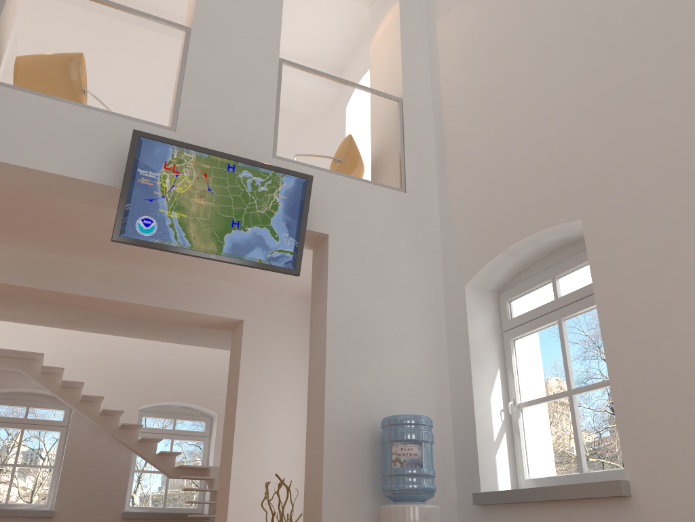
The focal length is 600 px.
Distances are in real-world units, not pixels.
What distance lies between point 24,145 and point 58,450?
6879 mm

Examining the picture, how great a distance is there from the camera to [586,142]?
13.3 feet

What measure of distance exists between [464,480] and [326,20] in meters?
6.12

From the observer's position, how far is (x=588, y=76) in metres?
4.16

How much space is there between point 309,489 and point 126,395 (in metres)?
6.45

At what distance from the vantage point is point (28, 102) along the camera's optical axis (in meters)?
4.32

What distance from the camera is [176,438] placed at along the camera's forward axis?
10.3 m

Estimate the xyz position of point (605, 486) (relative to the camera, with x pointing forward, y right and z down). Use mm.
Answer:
(3337, 1432, 1248)

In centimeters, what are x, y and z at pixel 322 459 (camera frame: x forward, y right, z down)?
(429, -18, 141)

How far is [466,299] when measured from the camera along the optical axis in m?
5.00

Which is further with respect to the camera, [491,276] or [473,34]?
[473,34]

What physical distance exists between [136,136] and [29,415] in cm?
881

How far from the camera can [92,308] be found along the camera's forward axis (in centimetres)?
671

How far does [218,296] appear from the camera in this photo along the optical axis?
700 centimetres

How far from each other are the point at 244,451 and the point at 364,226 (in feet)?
9.66

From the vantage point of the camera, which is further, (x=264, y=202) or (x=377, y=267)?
(x=377, y=267)

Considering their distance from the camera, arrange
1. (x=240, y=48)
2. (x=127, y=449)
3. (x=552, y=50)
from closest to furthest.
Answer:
(x=552, y=50) < (x=240, y=48) < (x=127, y=449)

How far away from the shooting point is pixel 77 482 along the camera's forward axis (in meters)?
9.12

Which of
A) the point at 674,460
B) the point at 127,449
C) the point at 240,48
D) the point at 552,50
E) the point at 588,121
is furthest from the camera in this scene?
the point at 127,449

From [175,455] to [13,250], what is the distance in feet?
14.1

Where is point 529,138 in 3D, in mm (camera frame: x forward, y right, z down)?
(4628, 1401, -942)

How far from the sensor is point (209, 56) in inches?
203
